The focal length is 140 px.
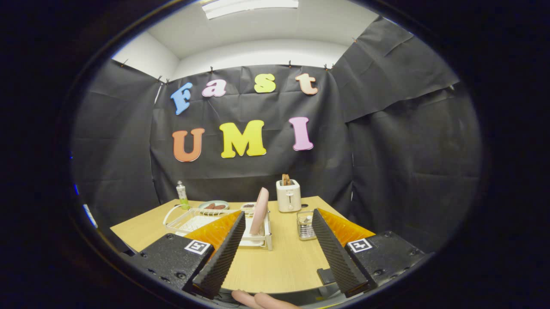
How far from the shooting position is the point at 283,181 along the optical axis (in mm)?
785

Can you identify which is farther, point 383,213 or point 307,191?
point 307,191

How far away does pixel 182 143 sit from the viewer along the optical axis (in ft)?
3.132

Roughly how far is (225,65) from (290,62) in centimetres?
68.9

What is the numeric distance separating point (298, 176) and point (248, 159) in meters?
0.407

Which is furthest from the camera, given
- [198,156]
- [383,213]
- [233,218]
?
[198,156]

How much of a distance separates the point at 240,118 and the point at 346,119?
88.2 cm

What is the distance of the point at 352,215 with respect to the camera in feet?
3.248

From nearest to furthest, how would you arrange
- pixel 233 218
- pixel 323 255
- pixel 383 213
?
pixel 233 218 < pixel 323 255 < pixel 383 213

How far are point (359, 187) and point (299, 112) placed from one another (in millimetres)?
856

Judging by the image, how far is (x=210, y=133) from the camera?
99.4cm

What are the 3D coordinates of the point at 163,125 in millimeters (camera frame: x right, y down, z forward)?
(-1061, -348, 903)

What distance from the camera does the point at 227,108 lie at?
1013mm

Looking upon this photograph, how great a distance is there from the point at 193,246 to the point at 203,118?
1.179m

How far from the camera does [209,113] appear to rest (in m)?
0.994

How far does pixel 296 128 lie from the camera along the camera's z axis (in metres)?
1.058

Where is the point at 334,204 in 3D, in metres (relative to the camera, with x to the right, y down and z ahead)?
(0.476, 0.463, 1.058)

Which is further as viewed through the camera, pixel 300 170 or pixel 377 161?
pixel 300 170

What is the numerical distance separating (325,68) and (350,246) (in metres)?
1.619

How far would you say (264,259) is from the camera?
0.972 ft

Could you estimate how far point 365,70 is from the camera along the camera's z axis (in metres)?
0.632

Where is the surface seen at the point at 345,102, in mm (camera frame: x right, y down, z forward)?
(580, -559, 1019)

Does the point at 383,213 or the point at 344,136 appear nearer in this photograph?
the point at 383,213
